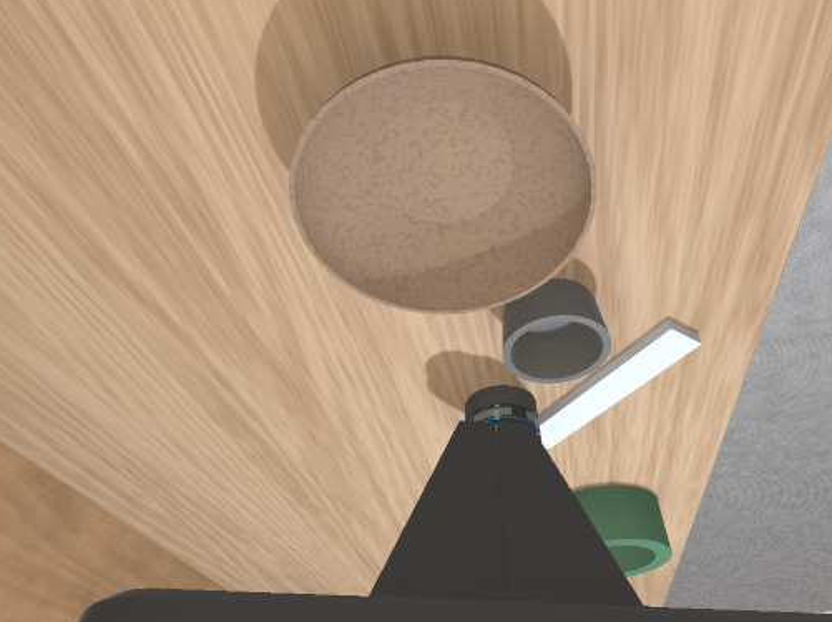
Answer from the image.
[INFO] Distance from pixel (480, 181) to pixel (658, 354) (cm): 17.1
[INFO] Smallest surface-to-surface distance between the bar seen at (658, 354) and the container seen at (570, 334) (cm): 3.8
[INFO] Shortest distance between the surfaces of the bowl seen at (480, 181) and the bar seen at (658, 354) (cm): 11.4
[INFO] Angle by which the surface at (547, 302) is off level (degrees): 85
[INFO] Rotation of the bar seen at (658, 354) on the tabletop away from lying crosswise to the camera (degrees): 61
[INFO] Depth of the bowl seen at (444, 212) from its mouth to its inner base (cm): 3.3
